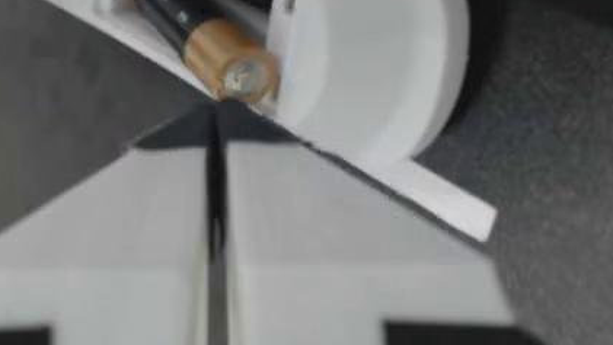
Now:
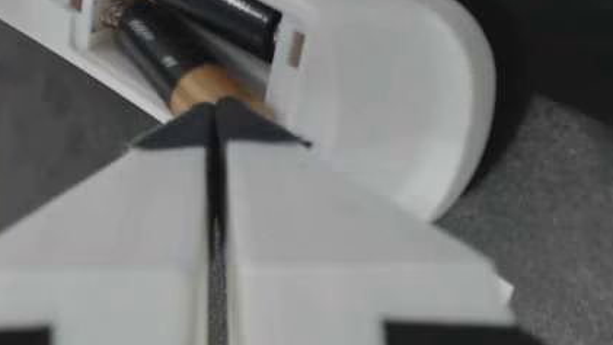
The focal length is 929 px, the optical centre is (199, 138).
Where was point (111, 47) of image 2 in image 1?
[131, 10]
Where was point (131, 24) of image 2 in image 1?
out of view
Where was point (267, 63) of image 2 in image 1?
[266, 12]
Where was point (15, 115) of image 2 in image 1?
[50, 86]
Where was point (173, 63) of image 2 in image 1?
[186, 18]
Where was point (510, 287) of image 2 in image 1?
[493, 210]
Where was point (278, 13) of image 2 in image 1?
out of view
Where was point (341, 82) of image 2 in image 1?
[330, 24]
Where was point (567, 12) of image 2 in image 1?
out of view
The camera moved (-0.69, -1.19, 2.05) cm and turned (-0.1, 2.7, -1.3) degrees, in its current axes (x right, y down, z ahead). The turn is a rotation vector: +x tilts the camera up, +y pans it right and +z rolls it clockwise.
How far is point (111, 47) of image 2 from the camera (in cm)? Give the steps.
Match in image 1: (131, 10)
Lens distortion: small
With the camera's turn undone = (131, 10) rotated by (0.1, -2.7, 1.3) degrees = (90, 6)
Shift in y = 6 - 47 = -41 px
Pixels from centre = 6 - 138 = -132 px
Depth = (focal length * move down - pixels from centre * move ahead) / shift = (929 * (-1.19) - (-132) * 2.05) / (-41) = (-1105.51 - (-270.6)) / (-41) = -834.91 / (-41) = 20.4 cm
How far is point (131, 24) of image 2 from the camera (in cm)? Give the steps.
Match in image 1: out of view, so can't triangulate
Depth by eye ≈ 19.6 cm
